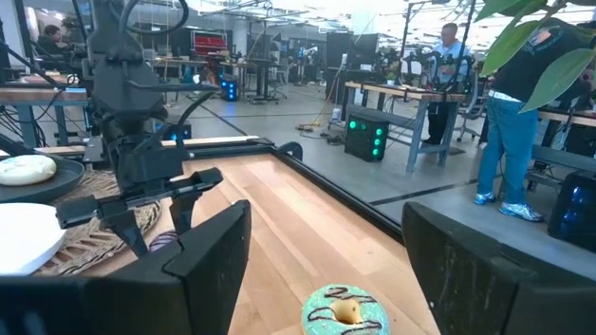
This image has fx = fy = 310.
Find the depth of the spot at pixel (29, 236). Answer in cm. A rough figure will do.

38 centimetres

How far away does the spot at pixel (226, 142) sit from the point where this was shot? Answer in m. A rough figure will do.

0.87 metres

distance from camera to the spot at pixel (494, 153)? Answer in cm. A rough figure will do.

268 centimetres

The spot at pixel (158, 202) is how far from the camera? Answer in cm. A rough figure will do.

52 centimetres

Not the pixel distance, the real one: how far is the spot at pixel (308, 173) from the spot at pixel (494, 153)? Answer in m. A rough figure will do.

2.62 metres

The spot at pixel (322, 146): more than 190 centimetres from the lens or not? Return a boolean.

True

